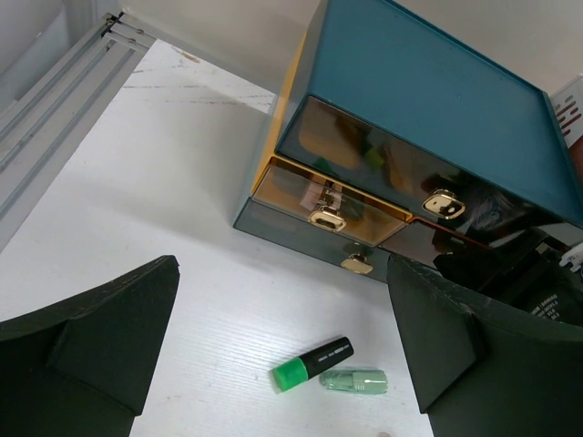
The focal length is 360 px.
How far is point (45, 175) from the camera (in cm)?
39.8
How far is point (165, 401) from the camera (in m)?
0.338
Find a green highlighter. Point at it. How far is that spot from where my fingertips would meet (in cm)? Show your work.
Where the fingertips would meet: at (280, 262), depth ~ 14.9 cm
Green highlighter: at (306, 366), depth ~ 39.3 cm
Ahead = object depth - fingertip depth = 39.3 - 14.9 = 24.4 cm
Right of the fingertips ~ 2.0 cm
Down from the fingertips ~ 14.2 cm
Total distance = sqrt(ahead**2 + right**2 + down**2) = sqrt(24.4**2 + 2.0**2 + 14.2**2) = 28.3 cm
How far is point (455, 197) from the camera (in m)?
0.333
